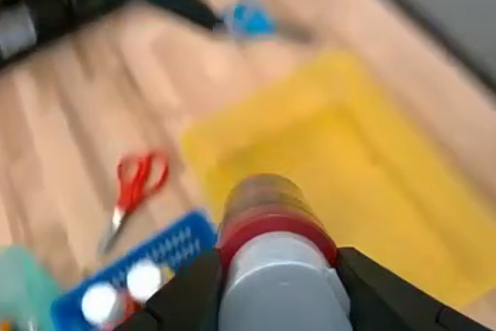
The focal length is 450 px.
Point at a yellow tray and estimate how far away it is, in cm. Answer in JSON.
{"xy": [320, 132], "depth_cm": 47.8}
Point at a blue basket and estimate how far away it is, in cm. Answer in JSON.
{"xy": [186, 238], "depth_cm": 40.9}
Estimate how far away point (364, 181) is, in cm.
44.5
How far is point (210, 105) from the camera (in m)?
0.52
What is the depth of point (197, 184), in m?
0.48
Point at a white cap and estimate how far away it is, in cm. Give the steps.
Position in the image: (146, 274)
Edges: (130, 293), (157, 266)
Apparent span = √((157 − 130)² + (293 − 266)²) = 38 px
Physical span ≈ 2.8 cm
Distance = focal length × physical span ÷ apparent span = 450 × 2.8 ÷ 38 = 33.2 cm
